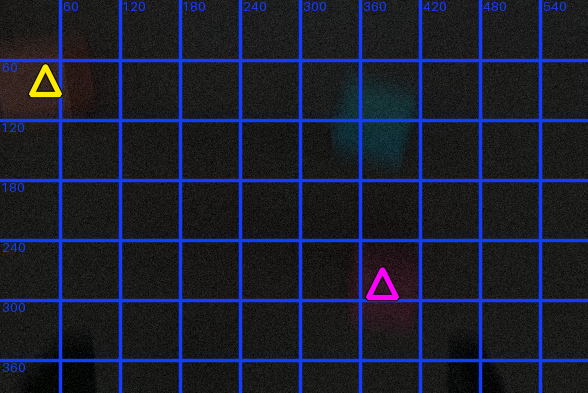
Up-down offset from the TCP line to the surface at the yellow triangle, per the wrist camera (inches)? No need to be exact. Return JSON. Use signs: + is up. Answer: {"up_in": 3}
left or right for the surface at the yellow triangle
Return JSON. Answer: {"value": "left"}
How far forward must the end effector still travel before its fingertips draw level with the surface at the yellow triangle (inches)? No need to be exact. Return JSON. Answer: {"value_in": 14}
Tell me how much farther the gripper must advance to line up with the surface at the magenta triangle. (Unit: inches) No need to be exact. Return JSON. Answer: {"value_in": 15}
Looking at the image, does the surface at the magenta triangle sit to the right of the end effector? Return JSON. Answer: {"value": true}
